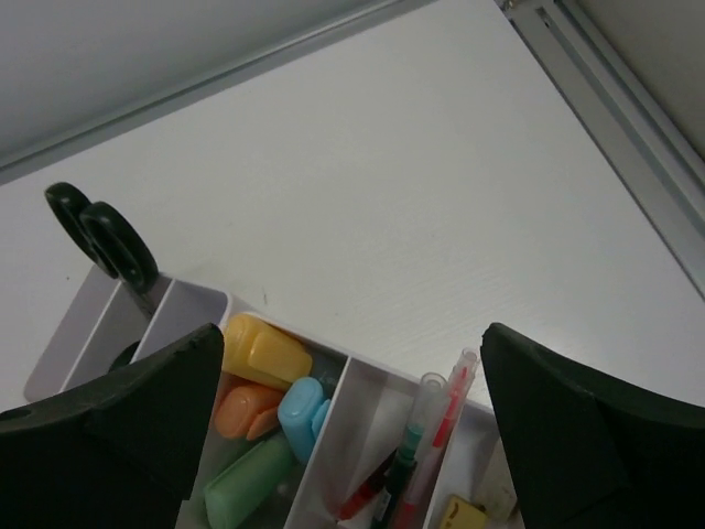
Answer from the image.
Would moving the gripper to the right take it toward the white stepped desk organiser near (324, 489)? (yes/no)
No.

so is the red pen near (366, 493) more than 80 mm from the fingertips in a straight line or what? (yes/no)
Yes.

